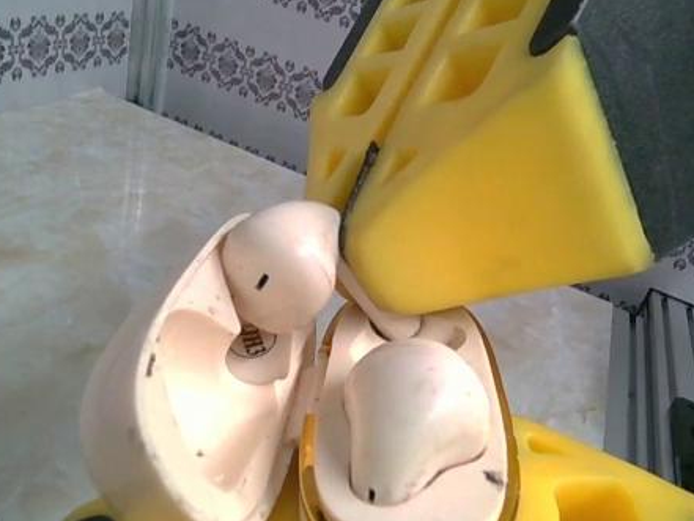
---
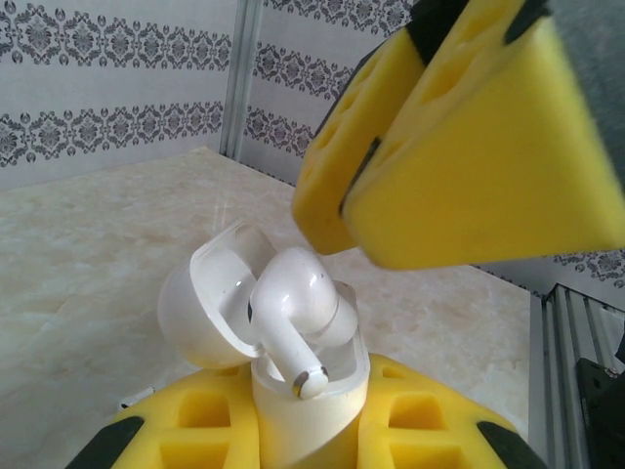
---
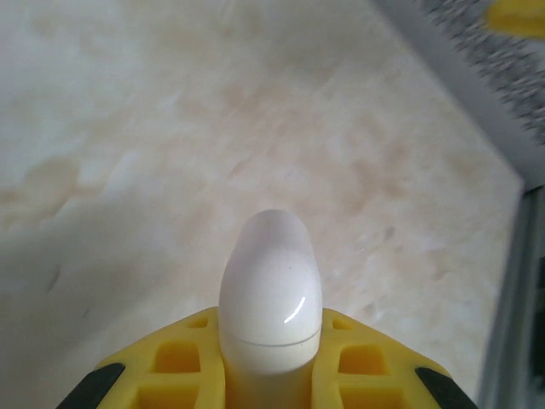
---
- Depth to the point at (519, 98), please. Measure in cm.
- 56.4 centimeters.
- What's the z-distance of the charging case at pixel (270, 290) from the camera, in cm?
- 6.8 centimeters.
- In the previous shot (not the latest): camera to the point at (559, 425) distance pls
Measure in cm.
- 39.9 centimeters.
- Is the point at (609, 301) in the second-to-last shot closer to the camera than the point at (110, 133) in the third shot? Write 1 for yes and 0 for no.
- 0
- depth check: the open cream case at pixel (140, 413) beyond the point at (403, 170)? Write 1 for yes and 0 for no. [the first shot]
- 0
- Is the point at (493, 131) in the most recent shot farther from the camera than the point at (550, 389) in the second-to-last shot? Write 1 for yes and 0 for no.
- 1
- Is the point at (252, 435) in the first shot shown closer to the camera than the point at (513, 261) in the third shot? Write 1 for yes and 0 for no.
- 1
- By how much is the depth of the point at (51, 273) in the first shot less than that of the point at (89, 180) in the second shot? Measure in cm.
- 11.2 centimeters.
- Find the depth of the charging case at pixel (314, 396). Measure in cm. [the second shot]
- 6.0 centimeters.
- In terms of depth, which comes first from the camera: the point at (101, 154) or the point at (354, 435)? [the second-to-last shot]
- The point at (354, 435).
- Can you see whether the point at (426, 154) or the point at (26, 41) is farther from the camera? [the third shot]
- The point at (426, 154).
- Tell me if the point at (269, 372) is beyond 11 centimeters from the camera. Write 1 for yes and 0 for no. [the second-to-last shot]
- 0
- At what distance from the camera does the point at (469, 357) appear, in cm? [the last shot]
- 27.0 centimeters.
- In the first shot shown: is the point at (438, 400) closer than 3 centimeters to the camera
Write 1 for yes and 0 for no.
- 0
